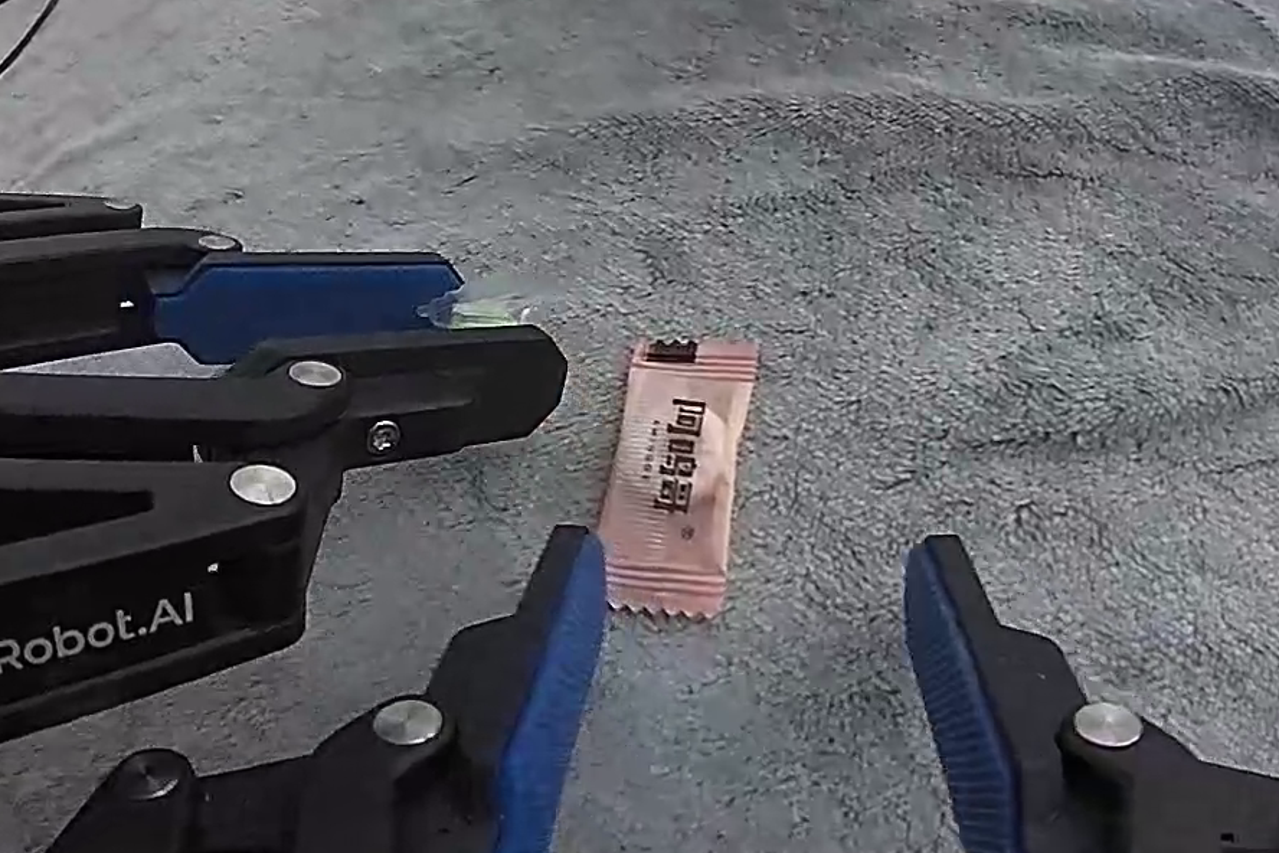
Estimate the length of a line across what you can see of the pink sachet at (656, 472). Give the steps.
Actual size ≈ 2.0 cm
Opposite edges: (614, 466), (735, 483)
Size in the image = √((735 - 614)² + (483 - 466)²) = 122 px
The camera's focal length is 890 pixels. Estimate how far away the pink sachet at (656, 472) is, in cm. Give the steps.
Depth = focal length × actual size / size in the image = 890 × 2.0 / 122 = 14.6 cm
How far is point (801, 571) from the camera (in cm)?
13.1
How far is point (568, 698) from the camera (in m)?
0.093
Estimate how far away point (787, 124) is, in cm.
18.3
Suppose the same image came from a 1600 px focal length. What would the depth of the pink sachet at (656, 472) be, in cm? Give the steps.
Depth = focal length × actual size / size in the image = 1600 × 2.0 / 122 = 26.2 cm
